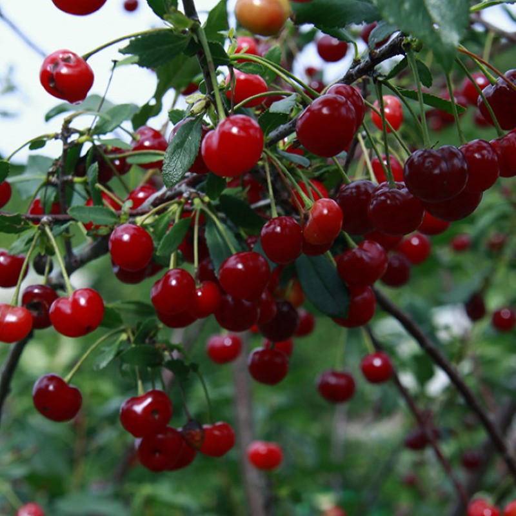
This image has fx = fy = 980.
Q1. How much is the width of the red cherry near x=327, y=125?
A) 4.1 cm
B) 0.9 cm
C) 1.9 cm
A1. C

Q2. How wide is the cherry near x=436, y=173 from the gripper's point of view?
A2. 2.0 cm.

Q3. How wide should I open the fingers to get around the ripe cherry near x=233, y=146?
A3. 2.0 cm.

